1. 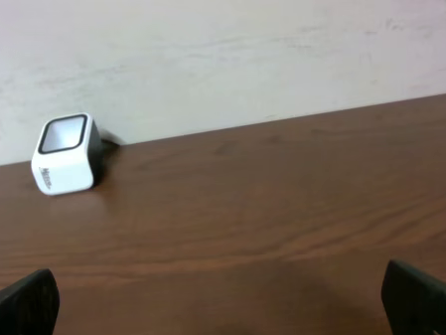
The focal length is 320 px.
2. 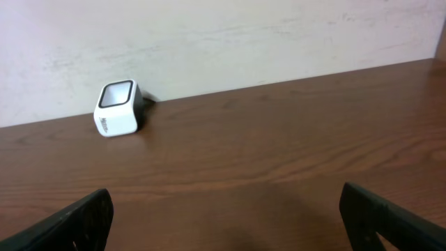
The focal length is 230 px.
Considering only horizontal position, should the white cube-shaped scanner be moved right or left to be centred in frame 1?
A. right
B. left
A. right
